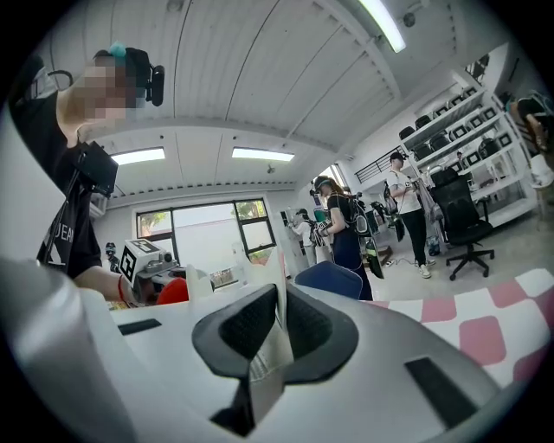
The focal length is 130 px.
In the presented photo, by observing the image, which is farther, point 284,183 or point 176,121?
point 284,183

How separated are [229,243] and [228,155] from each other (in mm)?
2231

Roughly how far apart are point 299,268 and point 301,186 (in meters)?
2.688

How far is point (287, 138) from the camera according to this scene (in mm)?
2121

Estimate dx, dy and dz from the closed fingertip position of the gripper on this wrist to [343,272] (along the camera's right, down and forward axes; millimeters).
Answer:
(396, 255, 597)

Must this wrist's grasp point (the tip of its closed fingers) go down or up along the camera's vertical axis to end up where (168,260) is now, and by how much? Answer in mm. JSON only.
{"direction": "down", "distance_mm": 27}

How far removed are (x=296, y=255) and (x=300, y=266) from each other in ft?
1.124

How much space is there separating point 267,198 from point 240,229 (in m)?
1.283

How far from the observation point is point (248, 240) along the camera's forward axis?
3693 millimetres

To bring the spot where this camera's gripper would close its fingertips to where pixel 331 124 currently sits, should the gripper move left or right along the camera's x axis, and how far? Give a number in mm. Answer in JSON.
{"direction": "right", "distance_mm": 1092}

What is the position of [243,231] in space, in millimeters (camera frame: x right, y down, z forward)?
(-990, 313, 3691)

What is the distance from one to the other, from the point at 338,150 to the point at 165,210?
15.415 ft

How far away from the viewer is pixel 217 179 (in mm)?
3023

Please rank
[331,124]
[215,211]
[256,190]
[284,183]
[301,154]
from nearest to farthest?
[331,124]
[301,154]
[215,211]
[256,190]
[284,183]

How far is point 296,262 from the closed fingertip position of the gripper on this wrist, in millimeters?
3578

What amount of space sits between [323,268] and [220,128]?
2.153 m

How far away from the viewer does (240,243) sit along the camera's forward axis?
3.006m

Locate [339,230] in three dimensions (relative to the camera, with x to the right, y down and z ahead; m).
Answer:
(0.573, 0.093, 1.144)

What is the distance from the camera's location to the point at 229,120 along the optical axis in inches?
64.95

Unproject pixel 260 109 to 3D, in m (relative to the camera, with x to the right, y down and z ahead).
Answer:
(-0.257, -1.689, 1.622)

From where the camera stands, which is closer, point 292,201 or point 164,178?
point 164,178

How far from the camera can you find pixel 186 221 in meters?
2.985

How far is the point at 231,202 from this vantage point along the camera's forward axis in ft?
12.175

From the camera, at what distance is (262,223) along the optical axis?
4037mm

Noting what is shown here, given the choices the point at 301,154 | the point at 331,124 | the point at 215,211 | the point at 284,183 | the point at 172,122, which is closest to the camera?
the point at 172,122

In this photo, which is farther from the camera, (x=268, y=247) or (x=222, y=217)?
(x=268, y=247)

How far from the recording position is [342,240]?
3.730 ft
